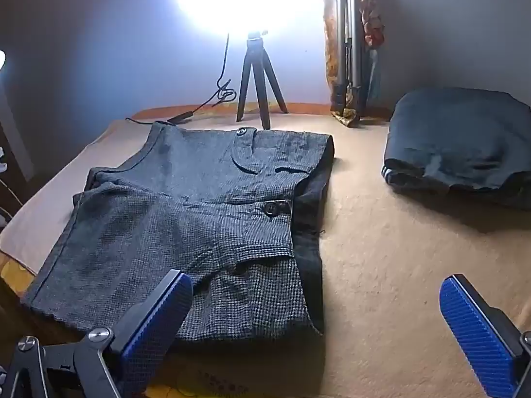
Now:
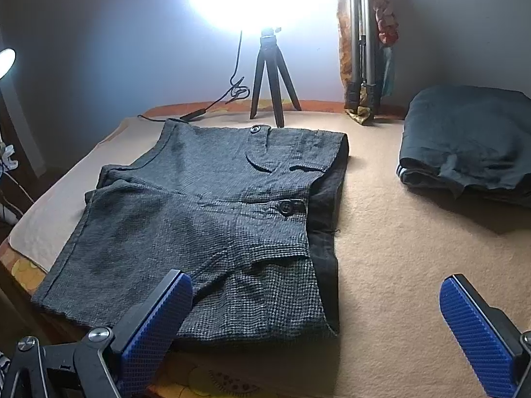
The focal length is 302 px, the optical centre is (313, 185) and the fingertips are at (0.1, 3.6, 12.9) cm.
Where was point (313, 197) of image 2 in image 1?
[298, 198]
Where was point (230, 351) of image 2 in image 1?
[215, 351]
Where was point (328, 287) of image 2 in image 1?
[313, 287]
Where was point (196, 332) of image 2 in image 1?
[182, 332]
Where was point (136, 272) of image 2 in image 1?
[123, 274]
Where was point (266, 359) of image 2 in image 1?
[251, 359]
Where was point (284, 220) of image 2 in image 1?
[268, 221]
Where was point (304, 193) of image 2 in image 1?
[289, 194]
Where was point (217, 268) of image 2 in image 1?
[202, 269]
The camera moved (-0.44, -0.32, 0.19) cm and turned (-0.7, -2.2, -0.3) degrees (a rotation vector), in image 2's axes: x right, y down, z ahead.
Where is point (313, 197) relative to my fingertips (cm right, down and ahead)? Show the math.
Same point in image 1: (298, 198)
Lens distortion: small
Corrected for the turn = (298, 198) rotated by (0.7, 2.2, 0.3) degrees = (310, 194)
Disparity in x = 310 − 313 = -3 px, too small to triangulate
Estimated depth ≈ 35.7 cm
Right of the camera = (x − centre x) × depth / focal length = (313 − 313) × 35.7 / 302 = 0.0 cm
Down from the camera = (y − centre y) × depth / focal length = (197 − 185) × 35.7 / 302 = 1.4 cm
Offset = (right, down, depth) − fingertips = (0.0, 1.4, 35.7) − (0.1, 3.6, 12.9) = (-0.1, -2.2, 22.8) cm
Would closing now pinch that exact spot? no
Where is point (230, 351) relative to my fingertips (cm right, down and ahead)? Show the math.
Same point in image 1: (215, 351)
Lens distortion: too large to triangulate
Estimated depth ≈ 23.4 cm
Right of the camera ≈ -7.5 cm
Down from the camera ≈ 15.0 cm
Offset = (right, down, depth) − fingertips = (-7.5, 15.0, 23.4) − (0.1, 3.6, 12.9) = (-7.6, 11.4, 10.5) cm
Would closing now pinch that exact spot? no
